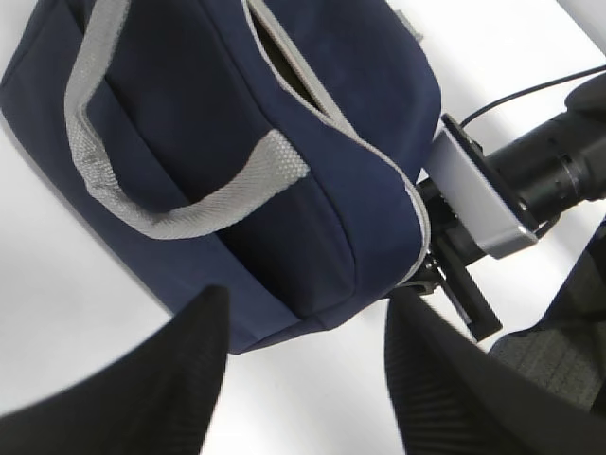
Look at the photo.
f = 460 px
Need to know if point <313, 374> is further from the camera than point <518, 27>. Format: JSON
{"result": false}
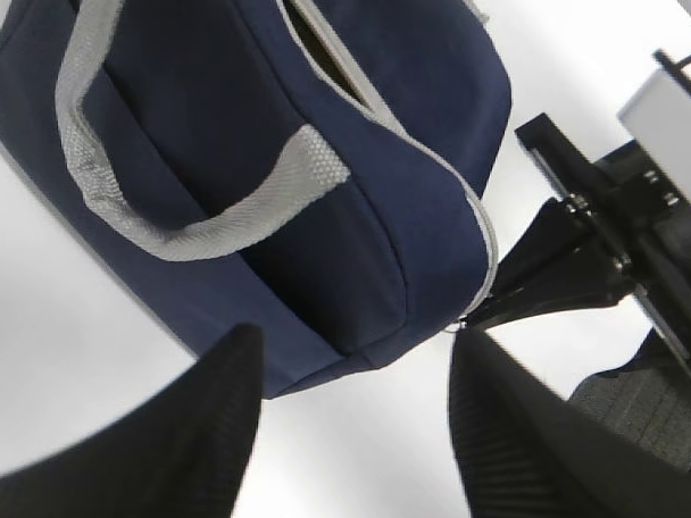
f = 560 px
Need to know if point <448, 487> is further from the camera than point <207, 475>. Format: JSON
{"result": true}
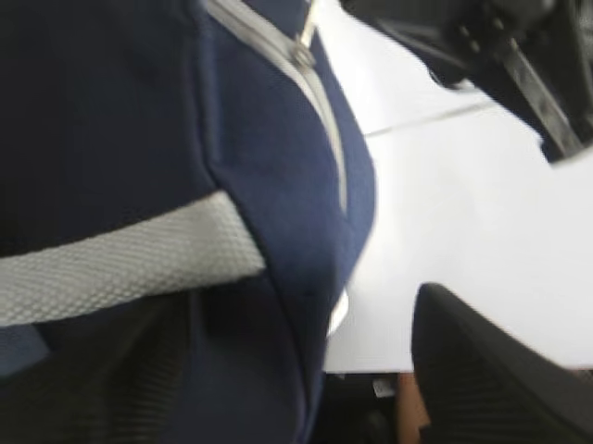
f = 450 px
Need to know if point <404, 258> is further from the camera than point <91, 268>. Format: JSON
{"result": true}
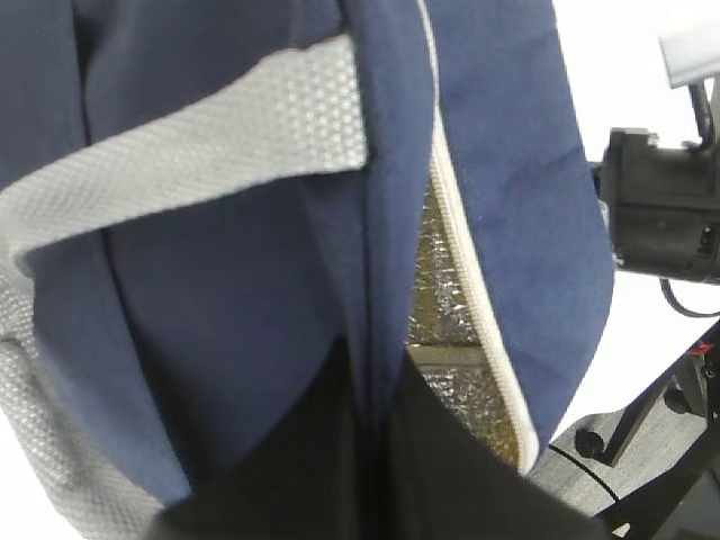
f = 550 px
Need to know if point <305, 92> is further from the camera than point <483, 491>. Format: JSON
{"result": true}
